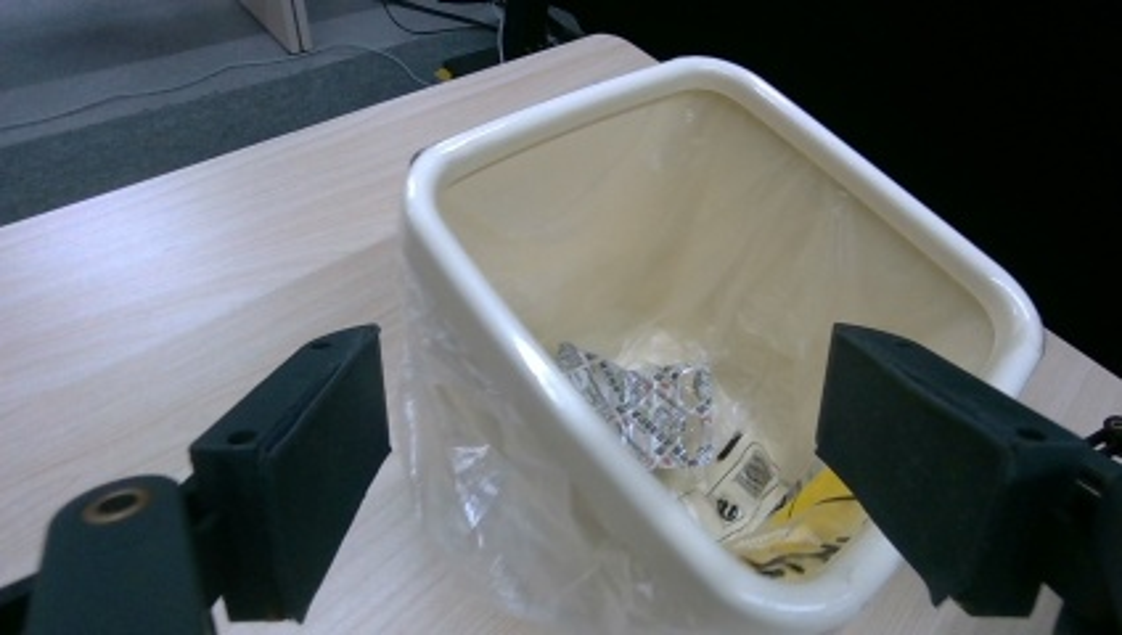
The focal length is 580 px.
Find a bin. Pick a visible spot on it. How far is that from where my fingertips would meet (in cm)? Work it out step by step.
Where the fingertips would meet: pixel (613, 350), depth ~ 11.2 cm
Bin: pixel (652, 220), depth ~ 27.5 cm
Forward = object depth - fingertip depth = 27.5 - 11.2 = 16.3 cm
Right of the fingertips ~ 3.4 cm
Down from the fingertips ~ -5.3 cm
Total distance = sqrt(forward**2 + right**2 + down**2) = sqrt(16.3**2 + 3.4**2 + (-5.3)**2) = 17.5 cm
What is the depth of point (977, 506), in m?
0.065
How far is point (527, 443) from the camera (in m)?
0.152
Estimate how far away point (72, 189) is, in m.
1.173
